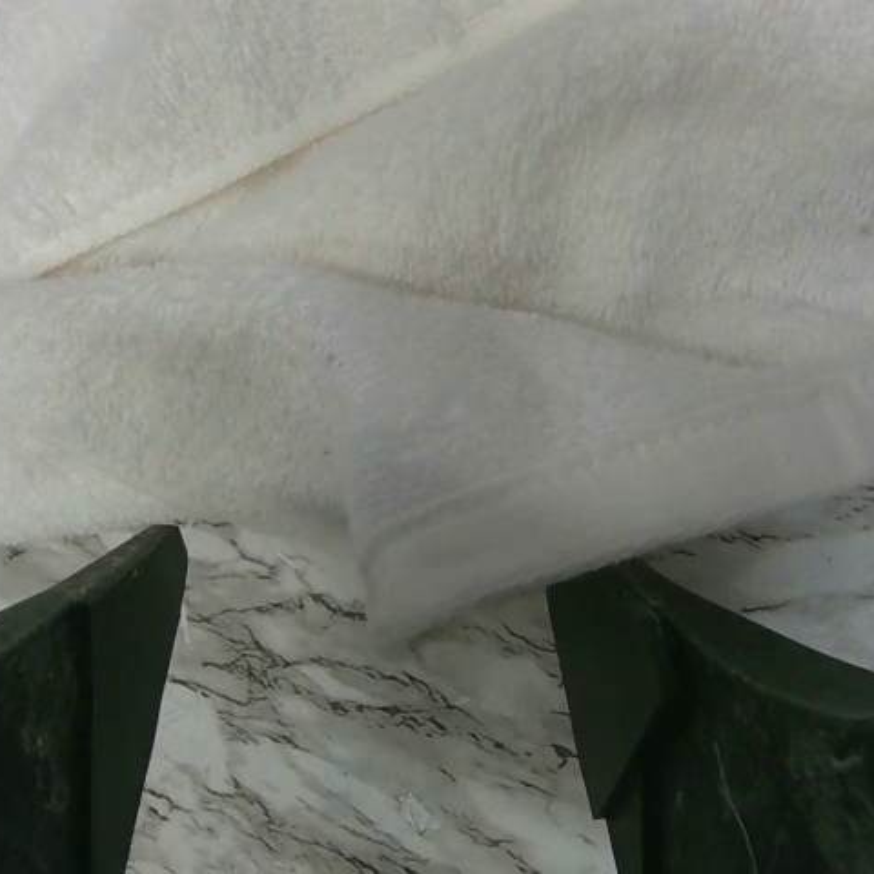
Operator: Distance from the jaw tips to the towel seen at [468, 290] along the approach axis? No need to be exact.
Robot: 0.03 m.
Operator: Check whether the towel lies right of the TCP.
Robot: Yes.
